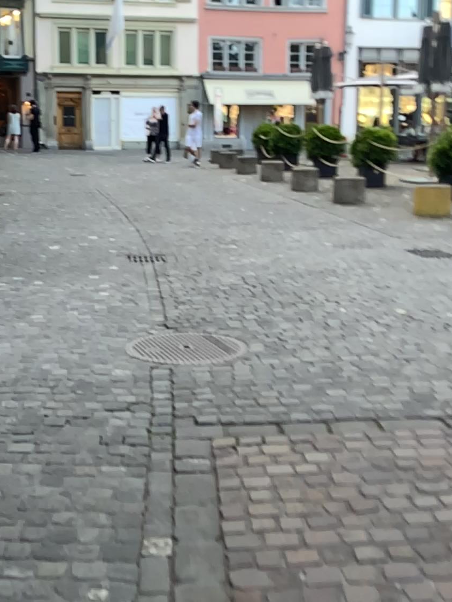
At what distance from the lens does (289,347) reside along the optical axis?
4.79 m

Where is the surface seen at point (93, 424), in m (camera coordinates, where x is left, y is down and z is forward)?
(0.57, 0.53, 3.63)

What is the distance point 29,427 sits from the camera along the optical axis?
140 inches

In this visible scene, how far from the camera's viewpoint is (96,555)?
100 inches

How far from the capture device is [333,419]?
369cm

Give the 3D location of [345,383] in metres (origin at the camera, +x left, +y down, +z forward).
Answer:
(-0.58, 0.40, 4.19)

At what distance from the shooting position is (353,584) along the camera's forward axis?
7.90ft

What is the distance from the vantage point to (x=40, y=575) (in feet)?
7.93

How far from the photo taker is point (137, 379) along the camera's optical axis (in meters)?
4.24

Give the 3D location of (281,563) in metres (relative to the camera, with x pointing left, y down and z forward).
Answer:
(-0.16, 0.76, 2.51)

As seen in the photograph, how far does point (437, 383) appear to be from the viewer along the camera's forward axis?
4.17 m

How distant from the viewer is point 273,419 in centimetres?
370
